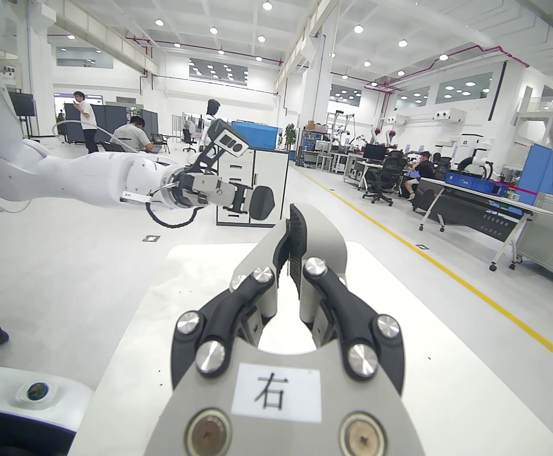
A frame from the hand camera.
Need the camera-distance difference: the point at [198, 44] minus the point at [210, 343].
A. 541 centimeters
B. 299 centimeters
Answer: A. 541 centimeters
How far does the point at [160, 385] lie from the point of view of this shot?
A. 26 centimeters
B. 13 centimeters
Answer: A. 26 centimeters
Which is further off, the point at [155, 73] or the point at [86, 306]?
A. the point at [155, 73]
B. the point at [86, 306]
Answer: A. the point at [155, 73]
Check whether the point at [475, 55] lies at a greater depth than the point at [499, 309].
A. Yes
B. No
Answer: A. Yes
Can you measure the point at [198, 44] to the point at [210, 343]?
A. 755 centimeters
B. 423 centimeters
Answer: A. 755 centimeters
